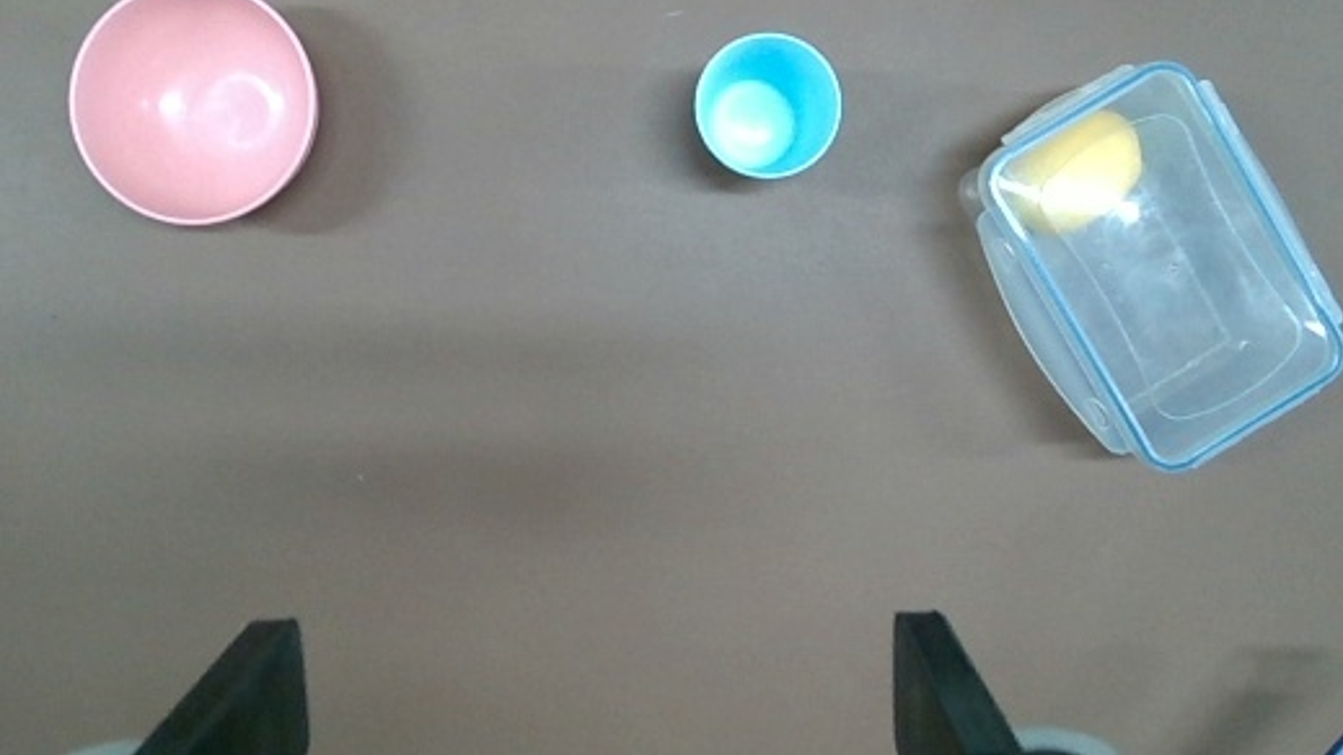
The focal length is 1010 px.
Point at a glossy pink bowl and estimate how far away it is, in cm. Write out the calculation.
Location: (192, 89)
Edges: (71, 102), (316, 102)
Size in the image = 316 - 71 = 245 px
Real size ≈ 13.1 cm
Depth = focal length · real size / size in the image = 1010 · 13.1 / 245 = 54.0 cm
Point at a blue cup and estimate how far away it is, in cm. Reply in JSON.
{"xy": [769, 91], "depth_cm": 59.9}
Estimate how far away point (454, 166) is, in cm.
60.0
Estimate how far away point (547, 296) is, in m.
0.602
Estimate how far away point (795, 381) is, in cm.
60.6
